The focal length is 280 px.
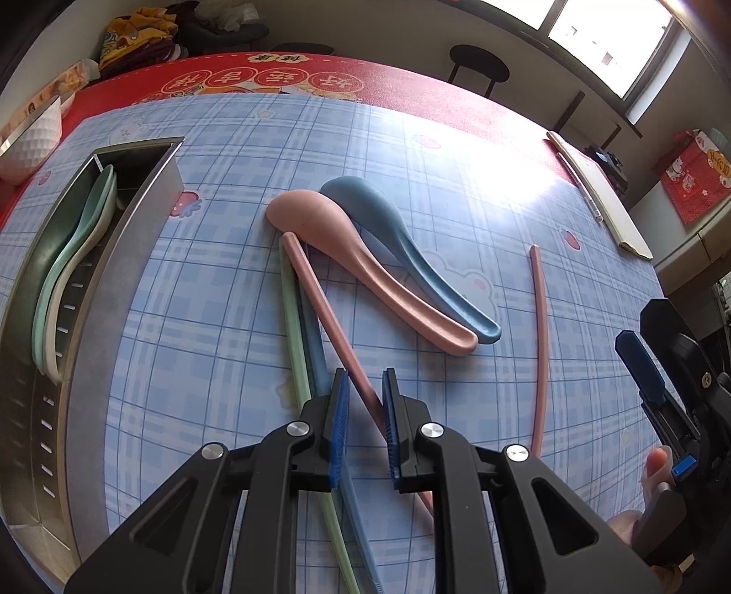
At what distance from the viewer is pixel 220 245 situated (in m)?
0.146

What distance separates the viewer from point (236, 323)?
0.130 m

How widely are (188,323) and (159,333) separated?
18 mm

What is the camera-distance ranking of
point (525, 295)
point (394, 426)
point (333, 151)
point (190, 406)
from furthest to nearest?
point (333, 151) > point (525, 295) > point (190, 406) > point (394, 426)

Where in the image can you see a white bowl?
[33, 137]

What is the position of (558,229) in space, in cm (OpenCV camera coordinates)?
(20.0, -7.6, 23.1)

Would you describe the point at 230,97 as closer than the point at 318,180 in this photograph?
No

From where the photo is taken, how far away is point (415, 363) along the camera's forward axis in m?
0.141

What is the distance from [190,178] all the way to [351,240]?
5.30 inches

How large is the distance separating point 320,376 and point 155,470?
3.91 inches

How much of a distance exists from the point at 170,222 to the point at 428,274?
6.53 inches

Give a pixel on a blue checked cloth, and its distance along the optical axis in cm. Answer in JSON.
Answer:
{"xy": [229, 320], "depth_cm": 13.0}

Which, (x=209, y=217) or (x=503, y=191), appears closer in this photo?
(x=209, y=217)

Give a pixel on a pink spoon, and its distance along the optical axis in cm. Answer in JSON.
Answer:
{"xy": [366, 268], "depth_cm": 14.8}

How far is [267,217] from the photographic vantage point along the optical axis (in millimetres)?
160

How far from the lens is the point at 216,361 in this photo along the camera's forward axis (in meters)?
0.120

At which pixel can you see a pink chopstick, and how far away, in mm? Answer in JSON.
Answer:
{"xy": [328, 310], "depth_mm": 130}

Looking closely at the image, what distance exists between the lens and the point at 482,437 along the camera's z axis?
0.427 ft

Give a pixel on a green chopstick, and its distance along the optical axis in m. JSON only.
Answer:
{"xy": [293, 329], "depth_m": 0.131}

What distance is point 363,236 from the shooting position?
16.7 centimetres

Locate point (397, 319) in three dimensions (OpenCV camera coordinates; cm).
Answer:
(1.8, 0.8, 15.0)

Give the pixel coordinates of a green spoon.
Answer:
[62, 253]

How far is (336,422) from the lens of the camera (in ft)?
0.270
